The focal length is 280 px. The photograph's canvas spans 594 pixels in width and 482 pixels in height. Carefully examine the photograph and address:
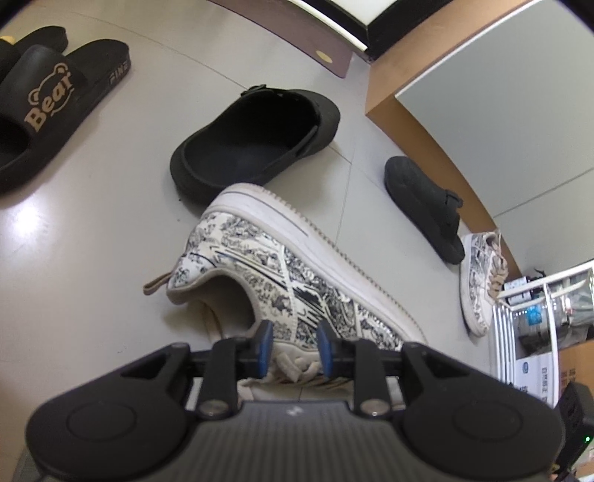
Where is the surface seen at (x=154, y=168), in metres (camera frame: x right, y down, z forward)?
(-0.151, -0.094, 0.246)

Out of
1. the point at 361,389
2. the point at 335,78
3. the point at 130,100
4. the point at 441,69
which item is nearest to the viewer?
the point at 361,389

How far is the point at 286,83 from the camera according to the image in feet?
1.353

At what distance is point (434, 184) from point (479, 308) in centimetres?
30.7

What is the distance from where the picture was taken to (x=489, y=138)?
1.719 feet

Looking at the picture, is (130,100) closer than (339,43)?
Yes

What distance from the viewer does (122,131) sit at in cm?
23.1

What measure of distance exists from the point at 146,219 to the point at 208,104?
185 millimetres

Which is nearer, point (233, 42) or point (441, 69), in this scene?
point (233, 42)

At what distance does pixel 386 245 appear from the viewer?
0.447 m

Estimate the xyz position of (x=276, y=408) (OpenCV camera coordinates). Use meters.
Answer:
(-0.005, 0.036, 0.059)

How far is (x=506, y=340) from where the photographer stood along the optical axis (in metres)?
0.668

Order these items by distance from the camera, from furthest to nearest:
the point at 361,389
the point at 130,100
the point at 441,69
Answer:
the point at 441,69 > the point at 130,100 > the point at 361,389

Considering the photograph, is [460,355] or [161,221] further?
[460,355]

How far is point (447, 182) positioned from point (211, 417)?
32.42 inches

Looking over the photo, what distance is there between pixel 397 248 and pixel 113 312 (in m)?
0.435

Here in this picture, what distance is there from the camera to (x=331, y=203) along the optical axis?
398 mm

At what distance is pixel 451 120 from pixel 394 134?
0.535ft

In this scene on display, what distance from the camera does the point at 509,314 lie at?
2.503 ft

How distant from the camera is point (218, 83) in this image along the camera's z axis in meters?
0.324

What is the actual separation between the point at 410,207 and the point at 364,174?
118 mm

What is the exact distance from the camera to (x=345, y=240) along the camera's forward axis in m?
0.389

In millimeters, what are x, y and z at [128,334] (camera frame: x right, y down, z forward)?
(-146, 65, 195)
